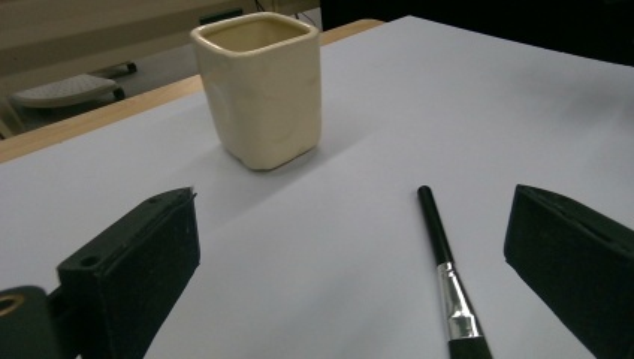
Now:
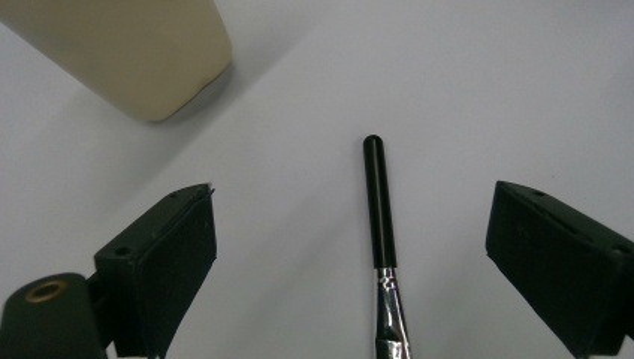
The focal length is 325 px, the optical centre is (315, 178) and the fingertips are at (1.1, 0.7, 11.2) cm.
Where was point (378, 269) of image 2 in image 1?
[441, 265]
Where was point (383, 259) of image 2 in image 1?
[446, 256]
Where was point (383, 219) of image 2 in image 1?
[441, 231]
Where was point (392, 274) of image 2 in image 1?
[453, 268]
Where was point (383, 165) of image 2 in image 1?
[435, 201]
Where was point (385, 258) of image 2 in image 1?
[447, 255]
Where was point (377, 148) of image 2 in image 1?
[428, 193]
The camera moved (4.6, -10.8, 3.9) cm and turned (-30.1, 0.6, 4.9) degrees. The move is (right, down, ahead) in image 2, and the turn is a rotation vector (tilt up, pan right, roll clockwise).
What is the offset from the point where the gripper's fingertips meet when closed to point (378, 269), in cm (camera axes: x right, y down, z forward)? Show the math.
In image 1: (441, 265)
Lens distortion: small
With the camera's turn undone = (441, 265) rotated by (30.1, -0.6, -4.9) degrees = (438, 79)
Shift in y = 79 - 269 = -190 px
Pixels from centre = 79 - 178 = -99 px
Depth = (focal length * move down - pixels from centre * move ahead) / shift = (325 * (-10.8) - (-99) * 3.9) / (-190) = (-3510 - (-386.1)) / (-190) = -3123.9 / (-190) = 16.4 cm
Right of the camera = (x - centre x) * depth / focal length = (378 - 315) * 16.4 / 325 = 3.2 cm
Down from the camera = (y - centre y) * depth / focal length = (269 - 178) * 16.4 / 325 = 4.6 cm
From the fingertips = (right, down, depth) - fingertips = (3.2, 4.6, 16.4) - (1.1, 0.7, 11.2) = (2.1, 3.9, 5.2) cm
Between the fingers? no
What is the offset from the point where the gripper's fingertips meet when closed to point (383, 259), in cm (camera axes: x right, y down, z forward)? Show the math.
In image 1: (446, 256)
Lens distortion: small
With the camera's turn undone = (446, 256) rotated by (30.1, -0.6, -4.9) degrees = (444, 69)
Shift in y = 69 - 259 = -190 px
Pixels from centre = 69 - 178 = -109 px
Depth = (focal length * move down - pixels from centre * move ahead) / shift = (325 * (-10.8) - (-109) * 3.9) / (-190) = (-3510 - (-425.1)) / (-190) = -3084.9 / (-190) = 16.2 cm
Right of the camera = (x - centre x) * depth / focal length = (383 - 315) * 16.2 / 325 = 3.4 cm
Down from the camera = (y - centre y) * depth / focal length = (259 - 178) * 16.2 / 325 = 4.0 cm
From the fingertips = (right, down, depth) - fingertips = (3.4, 4.0, 16.2) - (1.1, 0.7, 11.2) = (2.3, 3.3, 5.0) cm
Between the fingers? no
